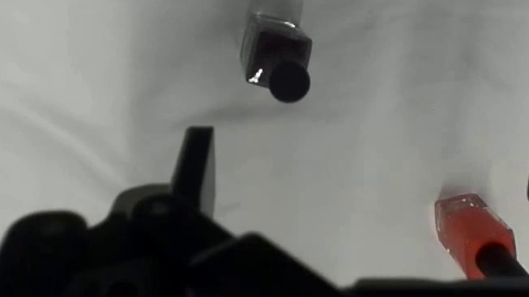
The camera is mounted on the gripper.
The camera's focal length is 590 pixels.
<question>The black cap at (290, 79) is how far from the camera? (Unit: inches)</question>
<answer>9.5 inches</answer>
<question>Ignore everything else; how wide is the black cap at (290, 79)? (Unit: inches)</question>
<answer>0.7 inches</answer>
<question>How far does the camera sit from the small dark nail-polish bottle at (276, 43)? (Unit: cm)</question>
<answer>26.7 centimeters</answer>
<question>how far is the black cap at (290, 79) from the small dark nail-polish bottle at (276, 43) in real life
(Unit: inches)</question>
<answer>1.2 inches</answer>
